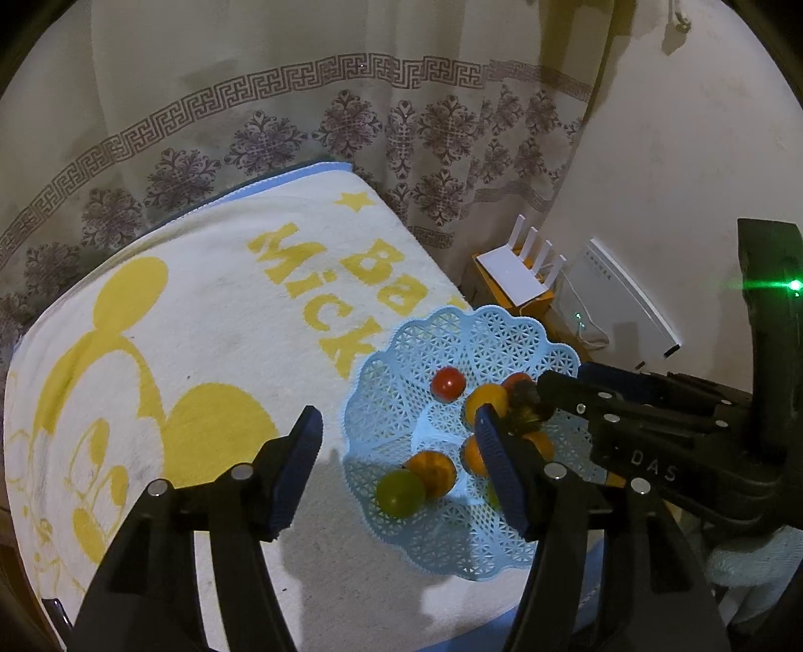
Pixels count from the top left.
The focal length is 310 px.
[request] Teleop here, how wide is the small red tomato at pixel [447, 385] so I can set the jaws (millimetres)? No need to be exact. Digits only.
[reply] 28
[request] Tell me how far into the scene the small red tomato at pixel [447, 385] sits, measured from the camera. Give it in millimetres. No need to be exact. Digits only.
[reply] 253
[request] Give an estimate of the distance between the small red tomato at pixel [447, 385] and the light blue lattice basket at pixel [391, 415]. Give it in millimetres. No need to be exact. Digits only.
[reply] 53
